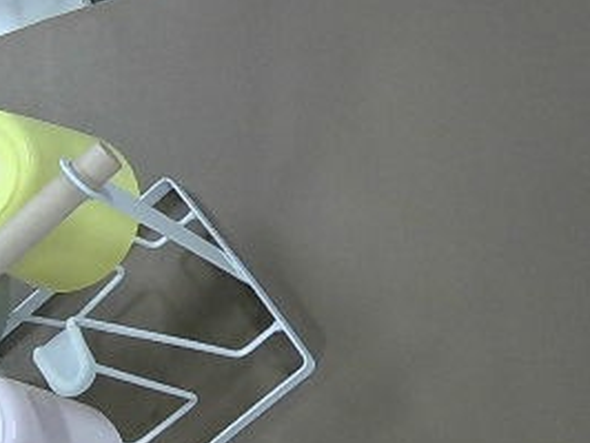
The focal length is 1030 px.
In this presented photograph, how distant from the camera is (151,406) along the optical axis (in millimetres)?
529

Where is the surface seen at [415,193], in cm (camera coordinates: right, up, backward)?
(6.1, 1.4, -51.9)

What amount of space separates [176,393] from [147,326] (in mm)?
64

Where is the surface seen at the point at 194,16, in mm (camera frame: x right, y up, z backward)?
(-56, 114, -581)

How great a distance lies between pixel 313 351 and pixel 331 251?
5.2 cm

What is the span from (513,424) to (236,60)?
0.244 metres

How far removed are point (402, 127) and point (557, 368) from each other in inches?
5.71

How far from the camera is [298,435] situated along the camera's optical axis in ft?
1.656

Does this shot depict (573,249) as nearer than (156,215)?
No

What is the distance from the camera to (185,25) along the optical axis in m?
0.581

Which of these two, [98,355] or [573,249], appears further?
[98,355]

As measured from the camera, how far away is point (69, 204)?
1.229ft

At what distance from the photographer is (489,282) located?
0.497 metres

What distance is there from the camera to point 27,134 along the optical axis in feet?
1.331

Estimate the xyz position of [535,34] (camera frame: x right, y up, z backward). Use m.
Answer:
(0.121, 0.094, -0.522)

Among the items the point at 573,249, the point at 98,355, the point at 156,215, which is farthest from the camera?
the point at 98,355

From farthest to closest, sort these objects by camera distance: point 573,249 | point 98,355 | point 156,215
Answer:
1. point 98,355
2. point 573,249
3. point 156,215

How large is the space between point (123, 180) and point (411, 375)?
6.52 inches

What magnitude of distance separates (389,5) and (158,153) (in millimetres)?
147

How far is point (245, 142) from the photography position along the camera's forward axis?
1.817 ft

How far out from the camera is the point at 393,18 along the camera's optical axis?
1.793 feet

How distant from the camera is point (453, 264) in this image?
19.87 inches
